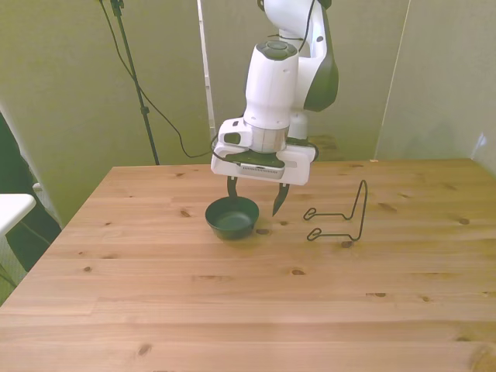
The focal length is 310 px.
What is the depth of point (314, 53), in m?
0.627
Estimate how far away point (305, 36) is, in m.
0.675
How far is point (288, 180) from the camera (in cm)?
61.6
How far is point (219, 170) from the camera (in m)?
0.618
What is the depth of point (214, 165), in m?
0.612
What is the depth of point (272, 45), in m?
0.491
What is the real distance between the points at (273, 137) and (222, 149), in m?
0.107
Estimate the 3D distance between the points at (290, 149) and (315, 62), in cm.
16.7
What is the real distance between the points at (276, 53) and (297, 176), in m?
0.236
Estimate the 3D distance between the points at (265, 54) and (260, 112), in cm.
9.2
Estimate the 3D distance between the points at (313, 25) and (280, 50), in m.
0.216
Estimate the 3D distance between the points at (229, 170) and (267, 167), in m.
0.077
